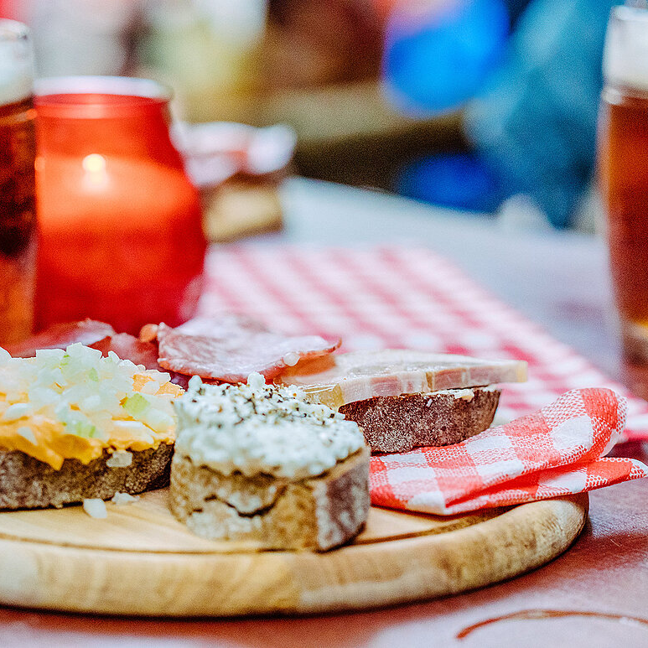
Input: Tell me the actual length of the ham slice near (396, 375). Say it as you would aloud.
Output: Nine centimetres.
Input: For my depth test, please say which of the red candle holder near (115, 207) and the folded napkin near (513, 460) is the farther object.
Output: The red candle holder.
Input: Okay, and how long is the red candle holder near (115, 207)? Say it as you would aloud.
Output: Eleven centimetres.
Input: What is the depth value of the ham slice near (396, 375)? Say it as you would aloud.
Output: Fifty-six centimetres.
